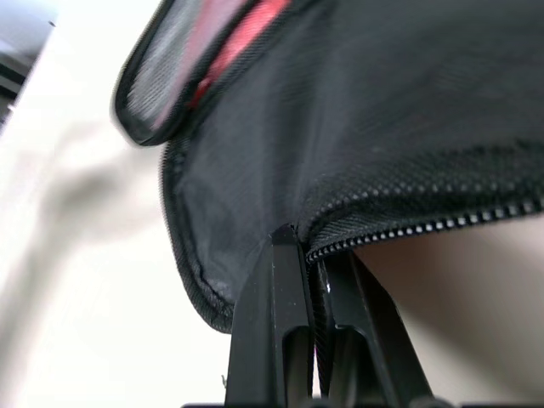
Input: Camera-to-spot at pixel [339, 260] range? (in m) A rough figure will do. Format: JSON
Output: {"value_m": 0.07}
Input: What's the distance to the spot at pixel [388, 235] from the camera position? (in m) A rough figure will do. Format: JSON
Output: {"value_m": 0.07}
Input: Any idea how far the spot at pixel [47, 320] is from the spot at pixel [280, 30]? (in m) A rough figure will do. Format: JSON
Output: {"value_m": 0.25}
